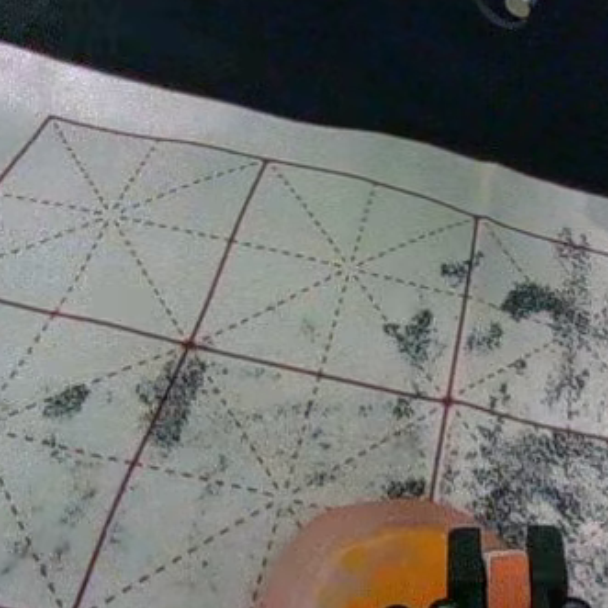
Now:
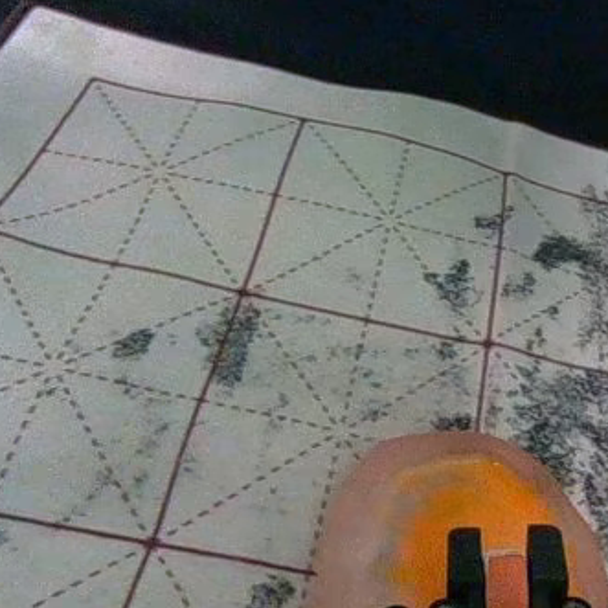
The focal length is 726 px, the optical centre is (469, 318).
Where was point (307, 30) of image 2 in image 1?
[277, 66]
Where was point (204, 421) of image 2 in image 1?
[136, 486]
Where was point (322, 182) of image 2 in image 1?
[281, 227]
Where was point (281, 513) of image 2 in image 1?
[212, 589]
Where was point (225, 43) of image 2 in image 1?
[190, 80]
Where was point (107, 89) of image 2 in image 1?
[64, 127]
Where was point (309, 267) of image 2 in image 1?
[262, 317]
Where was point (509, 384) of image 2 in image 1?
[468, 445]
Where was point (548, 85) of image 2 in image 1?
[526, 123]
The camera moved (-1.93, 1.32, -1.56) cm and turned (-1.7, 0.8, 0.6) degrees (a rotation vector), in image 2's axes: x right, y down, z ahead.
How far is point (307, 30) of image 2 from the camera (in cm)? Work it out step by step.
Same point in image 1: (277, 66)
Lens distortion: small
With the camera's turn undone = (277, 66) rotated by (1.7, -0.8, -0.6) degrees = (261, 43)
Parallax in x = 261 - 307 = -46 px
Pixels from centre = 261 - 469 = -208 px
Depth = (focal length × move right - pixels from centre × move ahead) / parallax = (726 × (-1.93) - (-208) × (-1.56)) / (-46) = (-1401.18 - 324.48) / (-46) = -1725.66 / (-46) = 37.5 cm
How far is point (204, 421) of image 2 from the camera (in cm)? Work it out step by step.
Same point in image 1: (136, 486)
Lens distortion: small
With the camera's turn undone = (136, 486) rotated by (1.7, -0.8, -0.6) degrees = (128, 468)
Parallax in x = 128 - 204 = -76 px
Pixels from centre = 128 - 469 = -341 px
Depth = (focal length × move right - pixels from centre × move ahead) / parallax = (726 × (-1.93) - (-341) × (-1.56)) / (-76) = (-1401.18 - 531.96) / (-76) = -1933.14 / (-76) = 25.4 cm
